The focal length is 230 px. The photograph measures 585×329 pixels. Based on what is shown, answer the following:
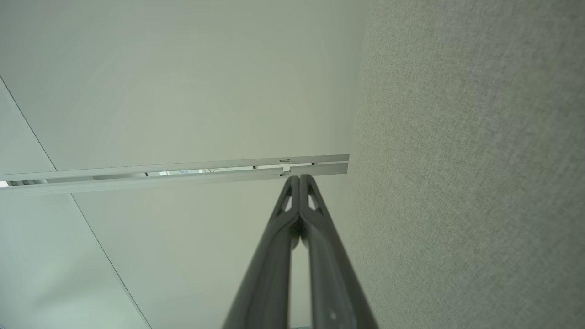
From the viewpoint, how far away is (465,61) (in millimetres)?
147

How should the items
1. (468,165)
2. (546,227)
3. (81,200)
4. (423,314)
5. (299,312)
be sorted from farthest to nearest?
1. (299,312)
2. (81,200)
3. (423,314)
4. (468,165)
5. (546,227)

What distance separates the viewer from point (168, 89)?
63.8 centimetres

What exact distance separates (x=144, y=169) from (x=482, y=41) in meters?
0.88

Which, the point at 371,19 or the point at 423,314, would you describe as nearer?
the point at 423,314

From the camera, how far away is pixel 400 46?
227 mm

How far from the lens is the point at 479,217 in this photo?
141 mm

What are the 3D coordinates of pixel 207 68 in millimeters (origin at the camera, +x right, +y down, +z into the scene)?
(-235, -262, 616)

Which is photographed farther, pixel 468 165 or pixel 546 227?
pixel 468 165

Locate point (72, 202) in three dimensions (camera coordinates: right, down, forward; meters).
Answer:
(-0.767, 0.136, 0.758)

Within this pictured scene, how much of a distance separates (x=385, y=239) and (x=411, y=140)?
0.13 m

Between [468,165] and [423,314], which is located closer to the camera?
[468,165]

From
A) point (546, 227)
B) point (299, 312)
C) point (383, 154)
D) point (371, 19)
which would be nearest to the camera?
point (546, 227)

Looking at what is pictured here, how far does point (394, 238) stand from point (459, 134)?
0.14 meters

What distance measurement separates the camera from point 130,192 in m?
0.79

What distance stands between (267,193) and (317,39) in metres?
0.53

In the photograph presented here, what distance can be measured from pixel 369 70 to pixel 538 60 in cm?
22.9

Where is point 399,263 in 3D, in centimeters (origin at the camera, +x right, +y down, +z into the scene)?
(11.4, 10.7, 23.9)

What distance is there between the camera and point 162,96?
0.65 metres

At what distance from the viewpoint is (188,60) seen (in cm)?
60.1

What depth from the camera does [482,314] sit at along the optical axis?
140mm

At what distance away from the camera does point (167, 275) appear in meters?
1.01

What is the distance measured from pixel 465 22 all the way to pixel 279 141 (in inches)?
24.29
